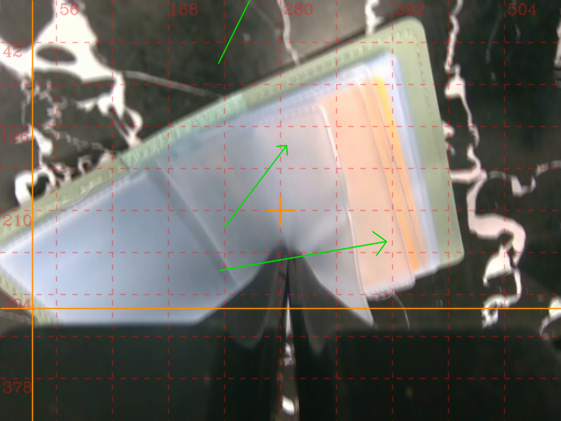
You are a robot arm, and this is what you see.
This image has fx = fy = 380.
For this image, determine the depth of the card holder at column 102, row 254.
5.8 inches

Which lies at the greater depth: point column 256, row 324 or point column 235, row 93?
point column 235, row 93

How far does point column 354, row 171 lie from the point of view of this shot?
5.5 inches

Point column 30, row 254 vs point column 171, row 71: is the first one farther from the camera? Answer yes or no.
yes

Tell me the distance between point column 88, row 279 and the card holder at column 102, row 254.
0.6 inches

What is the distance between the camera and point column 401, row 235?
6.3 inches

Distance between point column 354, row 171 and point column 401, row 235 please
1.6 inches

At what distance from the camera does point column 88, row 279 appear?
6.0 inches

